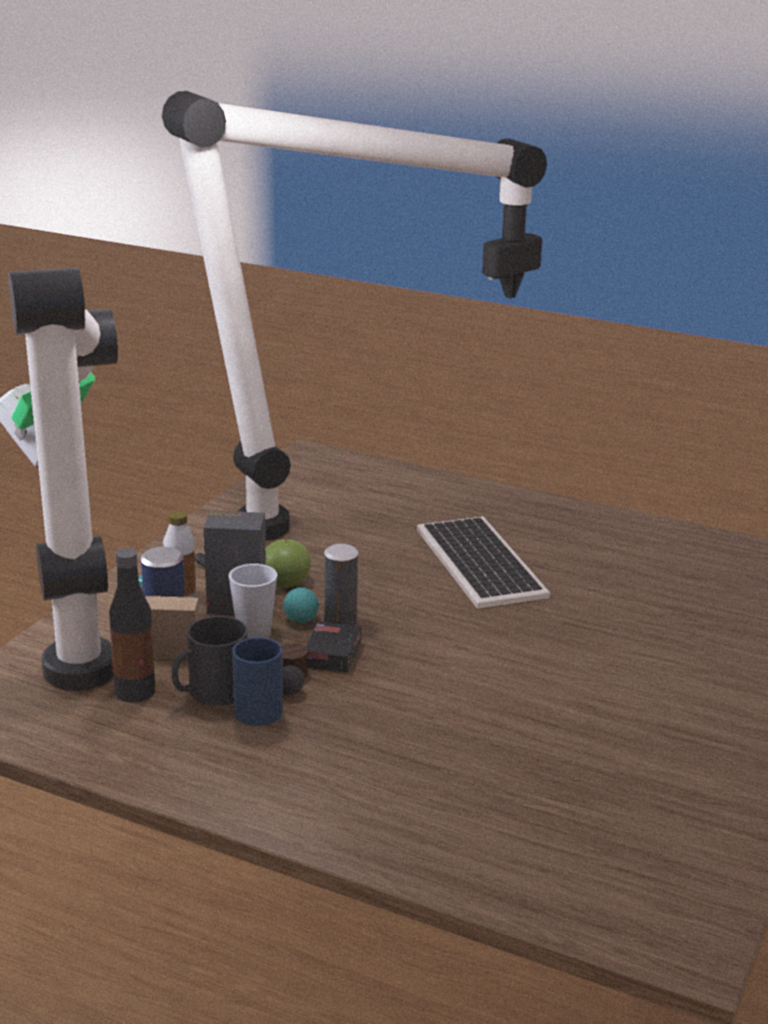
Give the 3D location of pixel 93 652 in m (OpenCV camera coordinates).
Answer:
(-0.432, 0.209, 2.128)

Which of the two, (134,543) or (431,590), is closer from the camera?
(431,590)

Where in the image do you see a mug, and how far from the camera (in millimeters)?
[257,681], 2013 millimeters

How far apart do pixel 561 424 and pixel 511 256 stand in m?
2.834

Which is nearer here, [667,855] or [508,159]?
[667,855]

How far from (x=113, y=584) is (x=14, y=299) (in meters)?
0.656

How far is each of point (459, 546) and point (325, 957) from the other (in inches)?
36.48

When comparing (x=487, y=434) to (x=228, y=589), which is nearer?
(x=228, y=589)

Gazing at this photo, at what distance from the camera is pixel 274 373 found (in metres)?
5.877

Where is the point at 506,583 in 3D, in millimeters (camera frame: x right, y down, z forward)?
(206, 120, 2410)

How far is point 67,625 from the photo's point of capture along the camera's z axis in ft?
6.866

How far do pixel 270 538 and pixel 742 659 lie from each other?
852mm

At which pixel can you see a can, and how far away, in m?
(341, 584), 2.248 m

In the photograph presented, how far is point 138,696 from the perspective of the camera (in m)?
2.090

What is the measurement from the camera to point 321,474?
9.313 ft

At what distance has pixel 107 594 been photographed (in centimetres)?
238.3

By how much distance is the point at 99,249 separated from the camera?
24.631 ft

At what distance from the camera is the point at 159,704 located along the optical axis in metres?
2.090

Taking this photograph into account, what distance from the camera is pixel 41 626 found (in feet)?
7.494
